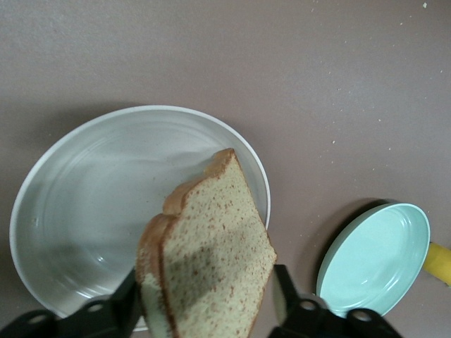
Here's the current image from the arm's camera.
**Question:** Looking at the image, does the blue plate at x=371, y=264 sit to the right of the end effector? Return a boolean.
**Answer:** true

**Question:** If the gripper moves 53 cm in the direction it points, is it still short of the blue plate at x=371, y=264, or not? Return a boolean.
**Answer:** false

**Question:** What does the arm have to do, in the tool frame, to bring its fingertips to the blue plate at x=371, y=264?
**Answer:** right: 22.1 cm, down: 9.3 cm and forward: 22.6 cm

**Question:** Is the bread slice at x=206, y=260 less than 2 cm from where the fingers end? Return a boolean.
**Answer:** false

